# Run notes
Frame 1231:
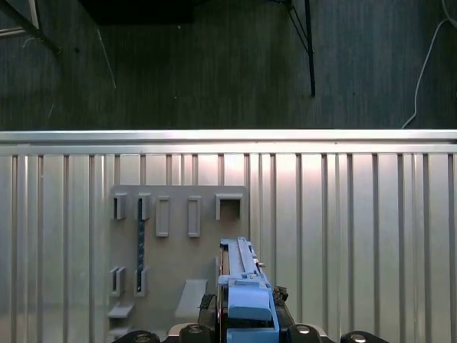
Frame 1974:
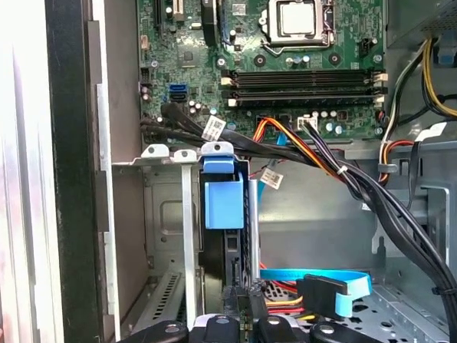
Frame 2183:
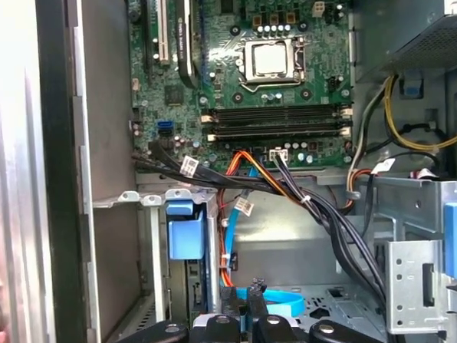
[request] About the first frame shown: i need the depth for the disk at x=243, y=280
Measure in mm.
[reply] 144
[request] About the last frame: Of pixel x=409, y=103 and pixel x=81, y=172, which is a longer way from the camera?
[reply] pixel x=409, y=103
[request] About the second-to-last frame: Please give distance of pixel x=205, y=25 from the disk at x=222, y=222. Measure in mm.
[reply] 163
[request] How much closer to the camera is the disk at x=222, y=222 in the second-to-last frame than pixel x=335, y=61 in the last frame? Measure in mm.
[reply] 172
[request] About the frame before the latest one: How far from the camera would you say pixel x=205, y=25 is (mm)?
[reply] 242
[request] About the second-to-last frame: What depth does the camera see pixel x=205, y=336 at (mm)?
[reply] 102
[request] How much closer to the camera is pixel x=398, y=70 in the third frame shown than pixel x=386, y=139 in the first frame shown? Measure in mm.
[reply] 161
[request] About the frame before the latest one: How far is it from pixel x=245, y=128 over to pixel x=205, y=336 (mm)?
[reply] 229
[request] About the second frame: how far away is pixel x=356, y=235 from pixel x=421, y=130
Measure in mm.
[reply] 130
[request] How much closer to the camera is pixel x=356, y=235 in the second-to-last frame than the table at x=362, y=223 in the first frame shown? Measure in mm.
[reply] 134
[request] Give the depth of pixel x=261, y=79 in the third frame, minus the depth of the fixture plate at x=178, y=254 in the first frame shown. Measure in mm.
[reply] -110
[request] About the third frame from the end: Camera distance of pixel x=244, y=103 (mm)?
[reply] 1288
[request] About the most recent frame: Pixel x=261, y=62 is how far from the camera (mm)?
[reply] 337
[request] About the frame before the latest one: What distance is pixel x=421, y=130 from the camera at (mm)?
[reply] 319
